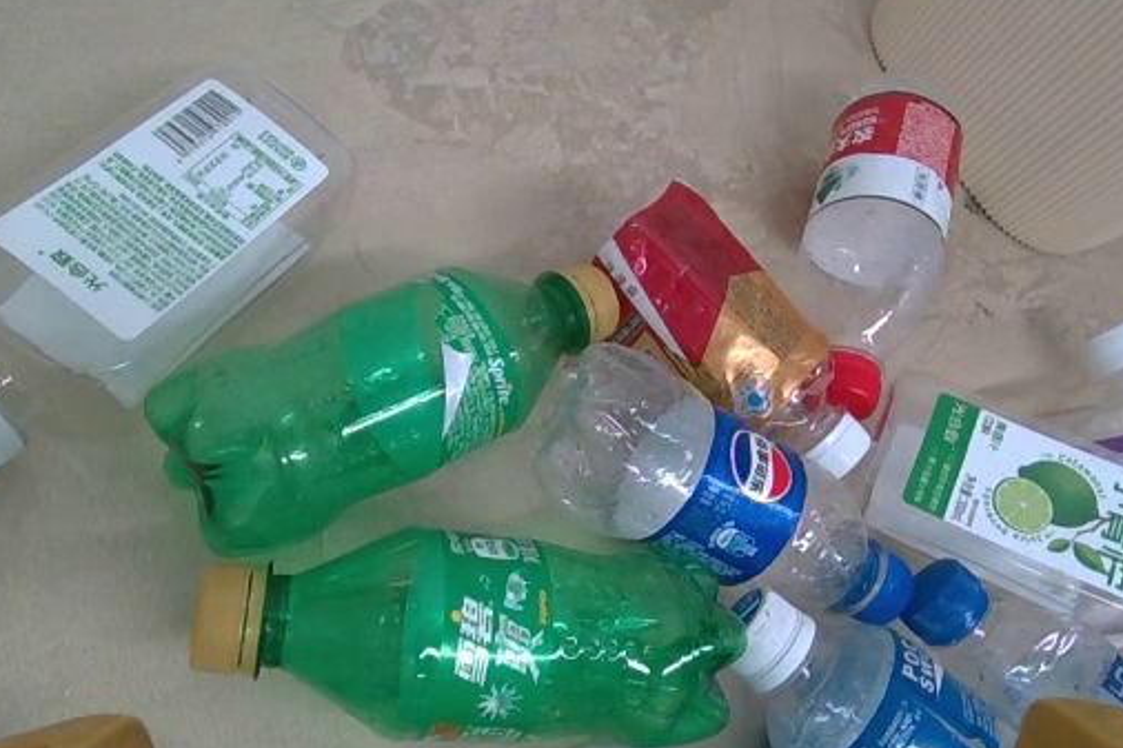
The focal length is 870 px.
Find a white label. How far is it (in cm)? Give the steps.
Pixel: (136, 227)
Edges: (110, 145), (214, 270)
Size in pixels = √((214 - 110)² + (270 - 145)²) = 163 px
True size ≈ 5.2 cm
Depth = focal length × true size / size in pixels = 870 × 5.2 / 163 = 27.8 cm
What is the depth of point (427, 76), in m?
0.382
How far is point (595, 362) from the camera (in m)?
0.290
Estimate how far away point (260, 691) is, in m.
0.263
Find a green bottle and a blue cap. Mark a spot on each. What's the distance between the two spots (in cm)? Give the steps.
Green bottle: pixel (436, 633), depth ≈ 22.9 cm
Blue cap: pixel (948, 609), depth ≈ 32.5 cm
Gap in the image plane ≈ 17.9 cm
Depth gap = 32.5 - 22.9 = 9.6 cm
Distance = √(gap in the image plane² + depth gap²) = √(17.9² + 9.6²) = 20.3 cm
